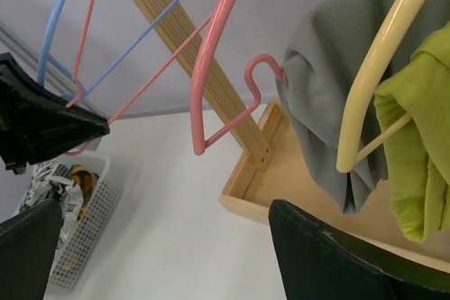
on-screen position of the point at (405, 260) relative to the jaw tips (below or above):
below
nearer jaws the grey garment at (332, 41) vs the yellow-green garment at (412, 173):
the grey garment
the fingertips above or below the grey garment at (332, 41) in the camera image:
below
